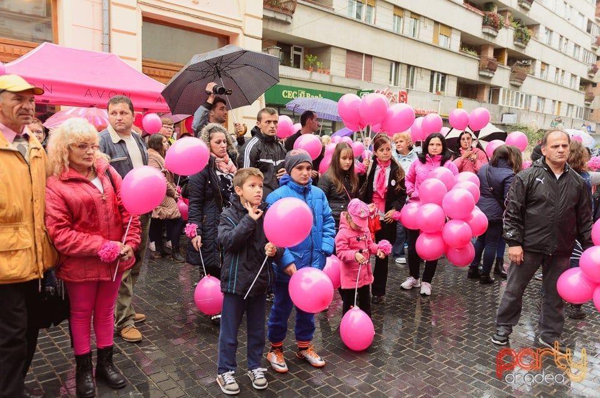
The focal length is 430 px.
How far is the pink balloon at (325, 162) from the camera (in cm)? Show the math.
Opposite edges: (329, 154), (321, 173)
True size ≈ 31.7 cm
Size in the image = √((329 - 321)² + (173 - 154)²) = 21 px
Depth = focal length × true size / size in the image = 430 × 31.7 / 21 = 649.1 cm
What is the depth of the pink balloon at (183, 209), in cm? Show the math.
Opposite edges: (183, 198), (182, 219)
True size ≈ 33.3 cm
Size in the image = √((183 - 182)² + (219 - 198)²) = 21 px
Depth = focal length × true size / size in the image = 430 × 33.3 / 21 = 681.9 cm
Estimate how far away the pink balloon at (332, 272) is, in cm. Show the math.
Opposite edges: (334, 254), (334, 289)
True size ≈ 35.9 cm
Size in the image = 289 - 254 = 35 px
Depth = focal length × true size / size in the image = 430 × 35.9 / 35 = 441.1 cm
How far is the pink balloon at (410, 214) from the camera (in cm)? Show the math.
Opposite edges: (410, 202), (410, 229)
True size ≈ 34.6 cm
Size in the image = 229 - 202 = 27 px
Depth = focal length × true size / size in the image = 430 × 34.6 / 27 = 551.0 cm
